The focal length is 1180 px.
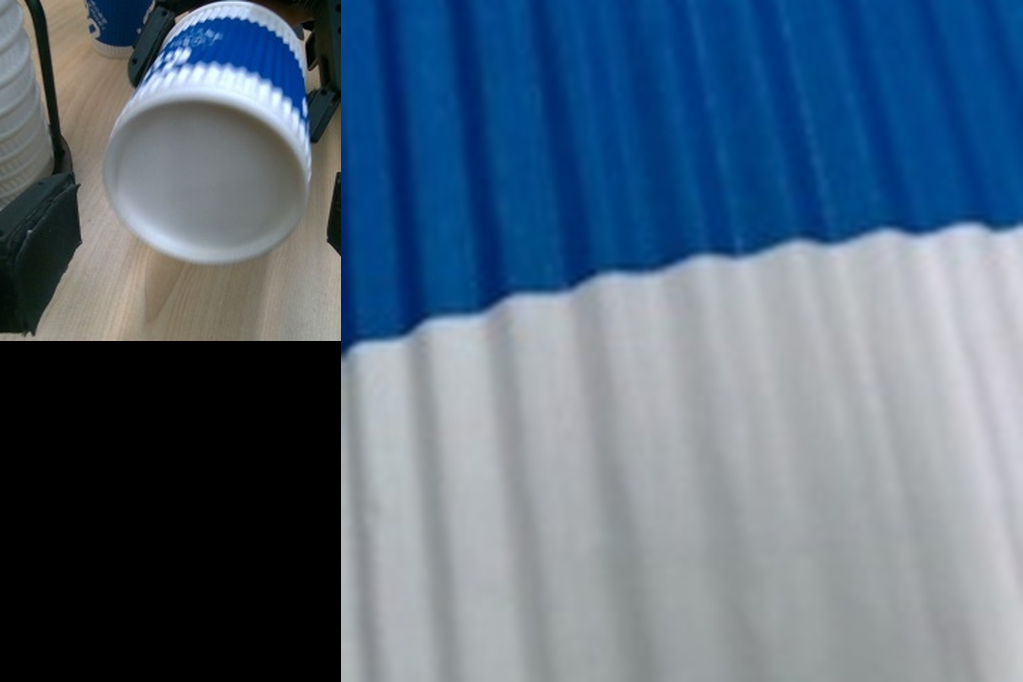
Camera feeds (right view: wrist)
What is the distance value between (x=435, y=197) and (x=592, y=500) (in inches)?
0.63

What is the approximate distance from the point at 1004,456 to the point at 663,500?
0.57 inches

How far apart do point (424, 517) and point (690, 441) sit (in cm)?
1.2

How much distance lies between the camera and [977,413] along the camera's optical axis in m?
0.051

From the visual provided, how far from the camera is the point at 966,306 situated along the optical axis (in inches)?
2.06

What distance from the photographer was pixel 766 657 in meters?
0.047

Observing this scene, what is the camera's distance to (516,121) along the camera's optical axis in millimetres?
54

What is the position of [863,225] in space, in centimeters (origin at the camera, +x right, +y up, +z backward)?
(0.8, 0.5, -5.3)

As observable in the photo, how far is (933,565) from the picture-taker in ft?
0.159

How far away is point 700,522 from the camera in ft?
0.161

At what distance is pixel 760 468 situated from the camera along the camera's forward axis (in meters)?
0.049

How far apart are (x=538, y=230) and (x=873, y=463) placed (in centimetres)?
1.8

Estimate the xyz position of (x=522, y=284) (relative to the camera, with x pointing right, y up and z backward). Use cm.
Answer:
(-0.7, 0.3, -5.3)

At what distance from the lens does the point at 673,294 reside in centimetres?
5.2

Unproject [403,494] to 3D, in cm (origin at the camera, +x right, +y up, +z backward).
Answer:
(-1.3, -0.7, -5.2)

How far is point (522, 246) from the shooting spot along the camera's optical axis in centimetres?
5.3
